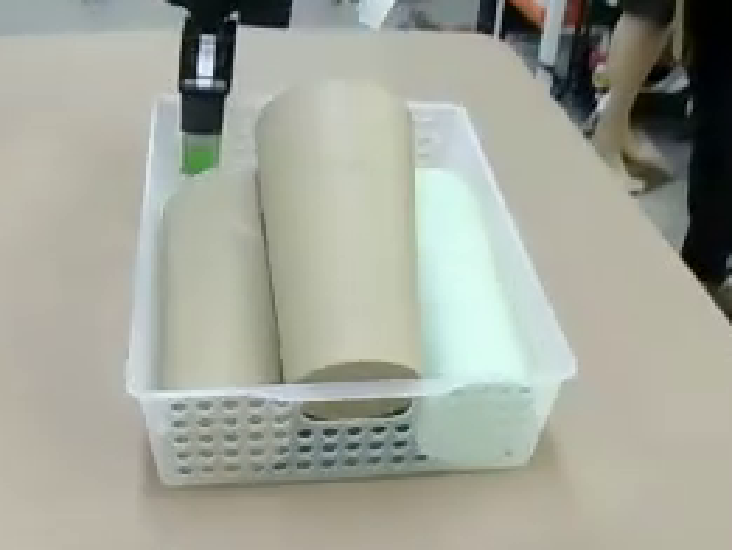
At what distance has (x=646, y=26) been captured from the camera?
93.37 inches

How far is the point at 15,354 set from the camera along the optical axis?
579mm

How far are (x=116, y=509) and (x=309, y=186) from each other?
7.24 inches

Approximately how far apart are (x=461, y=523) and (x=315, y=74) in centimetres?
58.8

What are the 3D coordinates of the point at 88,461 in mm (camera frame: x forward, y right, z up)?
(509, -145, -95)

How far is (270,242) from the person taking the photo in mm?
502

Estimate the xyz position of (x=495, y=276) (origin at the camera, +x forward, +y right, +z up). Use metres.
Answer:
(0.549, 0.070, -0.001)

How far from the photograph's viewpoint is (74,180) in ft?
2.487

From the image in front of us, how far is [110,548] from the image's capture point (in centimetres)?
46.0

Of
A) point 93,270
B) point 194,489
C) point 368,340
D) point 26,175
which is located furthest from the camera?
point 26,175

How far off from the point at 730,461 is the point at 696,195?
5.761 feet

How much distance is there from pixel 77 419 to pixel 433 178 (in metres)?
0.243

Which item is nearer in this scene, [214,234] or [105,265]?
[214,234]

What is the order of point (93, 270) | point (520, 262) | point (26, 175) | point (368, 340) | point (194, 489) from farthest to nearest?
point (26, 175) → point (93, 270) → point (520, 262) → point (194, 489) → point (368, 340)

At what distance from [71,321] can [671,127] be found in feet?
9.139

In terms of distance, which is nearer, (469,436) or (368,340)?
(368,340)

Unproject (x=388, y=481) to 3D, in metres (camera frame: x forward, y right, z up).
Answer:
(0.510, 0.010, -0.105)

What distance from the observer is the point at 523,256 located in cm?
55.5

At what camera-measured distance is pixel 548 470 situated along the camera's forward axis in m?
0.523

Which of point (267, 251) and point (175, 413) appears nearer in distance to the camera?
point (175, 413)

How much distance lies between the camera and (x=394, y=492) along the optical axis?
1.649 ft

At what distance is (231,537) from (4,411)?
15.9 cm

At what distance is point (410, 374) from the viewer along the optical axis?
464 mm
